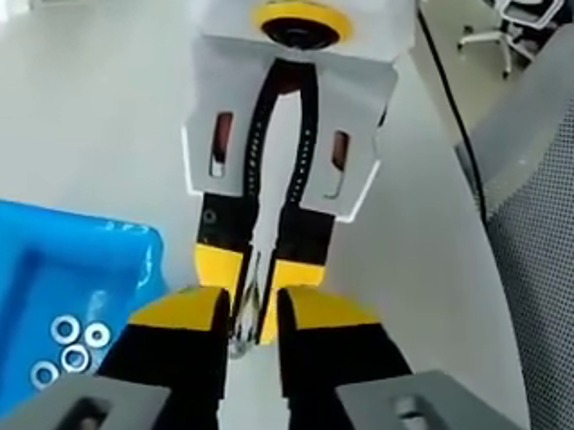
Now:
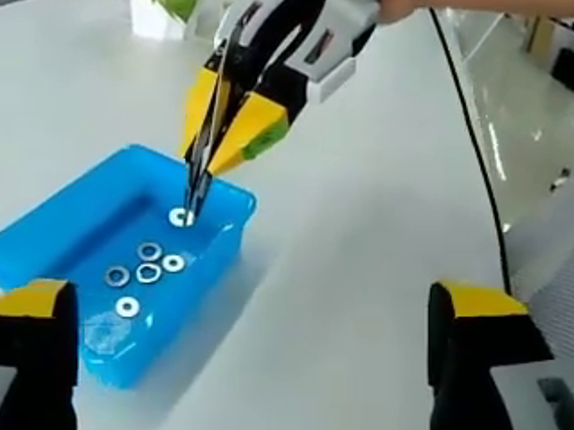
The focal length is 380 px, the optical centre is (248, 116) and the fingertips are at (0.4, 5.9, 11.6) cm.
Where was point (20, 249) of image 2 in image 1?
out of view
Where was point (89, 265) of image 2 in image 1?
[11, 372]
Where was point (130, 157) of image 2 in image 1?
out of view
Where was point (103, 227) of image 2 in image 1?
[5, 313]
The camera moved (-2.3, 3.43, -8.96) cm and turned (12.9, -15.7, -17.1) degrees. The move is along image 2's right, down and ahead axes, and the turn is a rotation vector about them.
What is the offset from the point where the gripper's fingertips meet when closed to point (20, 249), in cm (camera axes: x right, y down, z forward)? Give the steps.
Match in image 1: out of view, so can't triangulate
Depth: about 21.2 cm
Right of the camera: about -15.4 cm
Down from the camera: about 9.0 cm
Offset = (right, down, depth) - fingertips = (-15.4, 9.0, 21.2) - (0.4, 5.9, 11.6) = (-15.8, 3.1, 9.6) cm
Would closing now pinch that exact spot? no
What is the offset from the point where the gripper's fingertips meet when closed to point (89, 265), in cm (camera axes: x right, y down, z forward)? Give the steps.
Match in image 1: (11, 372)
Lens distortion: too large to triangulate
Depth: about 25.0 cm
Right of the camera: about -11.9 cm
Down from the camera: about 11.1 cm
Offset = (right, down, depth) - fingertips = (-11.9, 11.1, 25.0) - (0.4, 5.9, 11.6) = (-12.3, 5.2, 13.4) cm
Would closing now pinch that exact spot? no
